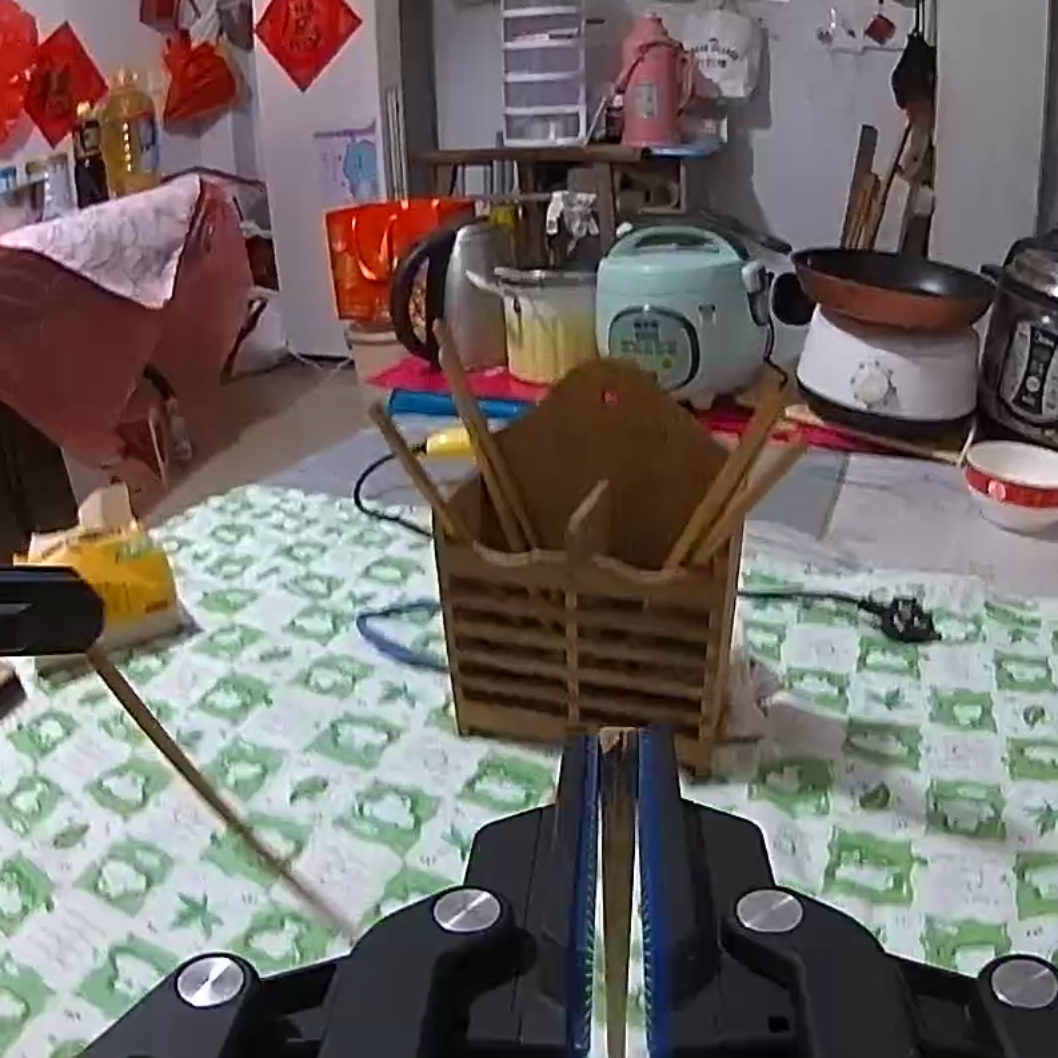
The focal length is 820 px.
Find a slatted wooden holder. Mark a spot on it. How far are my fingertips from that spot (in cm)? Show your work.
Where the fingertips would meet: at (627, 769), depth: about 12.9 cm
Slatted wooden holder: at (570, 635), depth: about 40.0 cm
Ahead = object depth - fingertip depth = 40.0 - 12.9 = 27.1 cm
Right of the fingertips: about -2.6 cm
Down from the fingertips: about 0.9 cm
Straight-line distance = sqrt(ahead^2 + right^2 + down^2) = sqrt(27.1^2 + (-2.6)^2 + 0.9^2) = 27.2 cm
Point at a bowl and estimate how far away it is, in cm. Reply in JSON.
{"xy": [1022, 486], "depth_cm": 68.2}
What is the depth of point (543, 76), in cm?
200.7
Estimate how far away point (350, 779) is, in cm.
40.2
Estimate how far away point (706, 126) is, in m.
2.147
